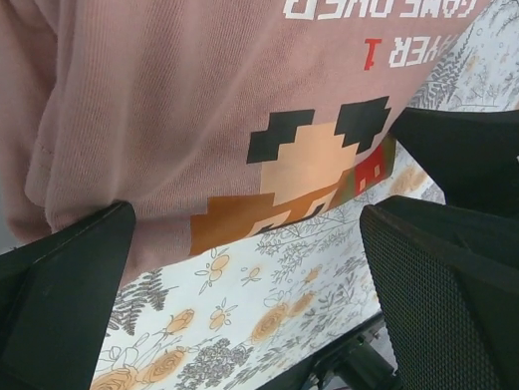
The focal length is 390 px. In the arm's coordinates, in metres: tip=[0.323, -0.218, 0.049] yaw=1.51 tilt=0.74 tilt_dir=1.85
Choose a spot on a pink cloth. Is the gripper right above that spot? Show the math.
Pink cloth: at (141, 44)
Going straight down, the gripper lands at: (228, 198)
Error right in the image: about -0.026 m
Error up in the image: about 0.069 m
Image right, in the arm's axes = (cos(yaw), sin(yaw)) = (cos(1.51), sin(1.51)) = (0.061, 0.998)
Image up, in the arm's axes = (-sin(yaw), cos(yaw)) = (-0.998, 0.061)
Move = error right * image right + error up * image up = -0.026 * (0.061, 0.998) + 0.069 * (-0.998, 0.061) = (-0.070, -0.022) m
New position = tip + move = (0.323, -0.218) + (-0.070, -0.022) = (0.253, -0.240) m
Length of the move = sqrt((-0.070)^2 + (-0.022)^2) = 0.073 m
Lined up (within 0.02 m)? 0.073 >= 0.02, so no
